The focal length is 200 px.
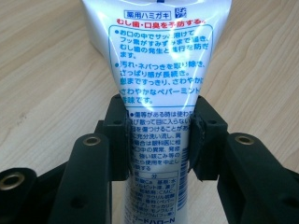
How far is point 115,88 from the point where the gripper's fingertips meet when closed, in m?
0.127

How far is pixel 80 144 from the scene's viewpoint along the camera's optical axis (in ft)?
0.238

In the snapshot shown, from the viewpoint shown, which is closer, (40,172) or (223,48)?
(40,172)

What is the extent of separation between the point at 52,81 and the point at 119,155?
178mm

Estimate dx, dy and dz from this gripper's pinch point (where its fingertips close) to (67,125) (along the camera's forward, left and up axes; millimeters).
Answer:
(92, 89, -12)

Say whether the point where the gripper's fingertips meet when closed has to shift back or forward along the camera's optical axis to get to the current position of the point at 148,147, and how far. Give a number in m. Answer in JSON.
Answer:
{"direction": "back", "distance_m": 0.019}

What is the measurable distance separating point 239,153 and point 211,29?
52 mm

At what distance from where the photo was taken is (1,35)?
9.51 inches

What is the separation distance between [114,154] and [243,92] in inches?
8.13

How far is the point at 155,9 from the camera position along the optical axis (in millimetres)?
84

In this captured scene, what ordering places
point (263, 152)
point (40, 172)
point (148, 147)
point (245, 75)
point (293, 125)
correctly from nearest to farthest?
point (263, 152), point (148, 147), point (40, 172), point (293, 125), point (245, 75)

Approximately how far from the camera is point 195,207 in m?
0.186

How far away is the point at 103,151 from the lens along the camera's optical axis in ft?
0.227

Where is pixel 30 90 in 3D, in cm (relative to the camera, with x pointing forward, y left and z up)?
(21.6, 13.0, 2.4)

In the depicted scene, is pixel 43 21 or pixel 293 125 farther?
pixel 43 21

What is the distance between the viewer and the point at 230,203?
7.3 cm

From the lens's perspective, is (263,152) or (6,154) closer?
(263,152)

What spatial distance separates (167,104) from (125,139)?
0.080ft

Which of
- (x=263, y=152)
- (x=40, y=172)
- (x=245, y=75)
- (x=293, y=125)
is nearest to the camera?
(x=263, y=152)

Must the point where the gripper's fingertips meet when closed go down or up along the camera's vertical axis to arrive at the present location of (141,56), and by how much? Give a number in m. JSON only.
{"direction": "up", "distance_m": 0.026}

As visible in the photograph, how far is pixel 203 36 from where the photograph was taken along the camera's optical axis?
8.7 centimetres

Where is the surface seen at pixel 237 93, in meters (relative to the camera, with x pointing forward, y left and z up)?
(0.241, -0.103, 0.021)

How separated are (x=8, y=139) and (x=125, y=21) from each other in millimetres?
179

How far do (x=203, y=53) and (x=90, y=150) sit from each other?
0.061 m

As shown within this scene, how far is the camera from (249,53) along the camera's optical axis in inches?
10.58

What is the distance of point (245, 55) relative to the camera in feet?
0.876

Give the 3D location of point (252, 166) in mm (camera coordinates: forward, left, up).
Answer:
(64, -32, -17)
